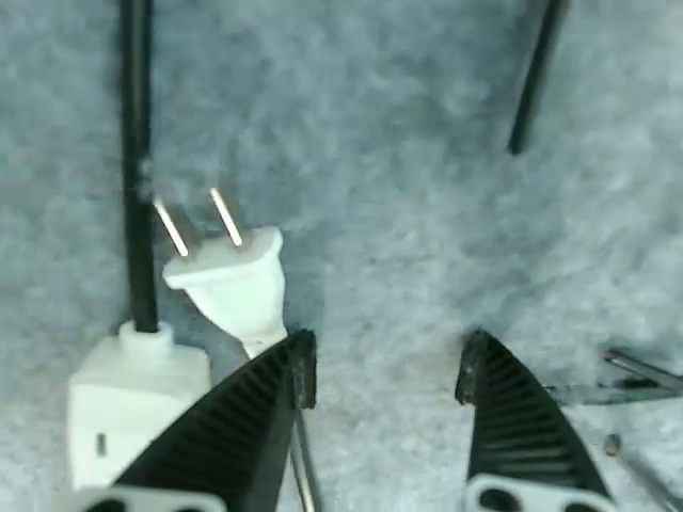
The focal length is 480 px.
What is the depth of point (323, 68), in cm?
8.7
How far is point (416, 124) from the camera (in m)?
0.091
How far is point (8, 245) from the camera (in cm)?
10.7
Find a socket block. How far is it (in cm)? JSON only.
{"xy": [127, 412], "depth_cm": 11.6}
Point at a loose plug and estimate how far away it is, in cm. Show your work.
Position in the image: (231, 272)
Edge pixels: (166, 280), (280, 266)
Size in the image = sqrt((280 - 166)**2 + (280 - 266)**2) = 115 px
Real size ~ 2.5 cm
Distance from the camera = focal length * real size / size in the image = 480 * 2.5 / 115 = 10.4 cm
